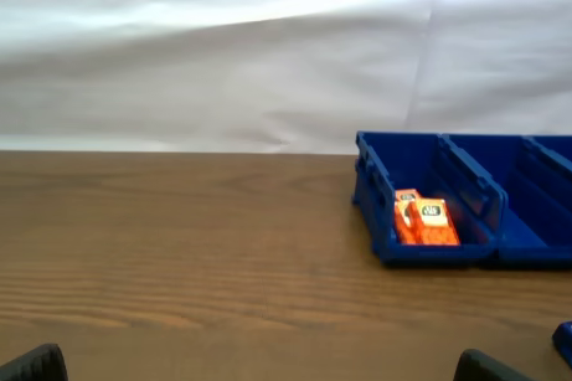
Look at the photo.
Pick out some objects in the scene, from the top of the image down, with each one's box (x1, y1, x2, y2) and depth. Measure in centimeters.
- blue plastic bin: [352, 132, 506, 264]; 46.4 cm
- orange box: [393, 189, 421, 244]; 39.9 cm
- orange box: [408, 199, 460, 246]; 38.5 cm

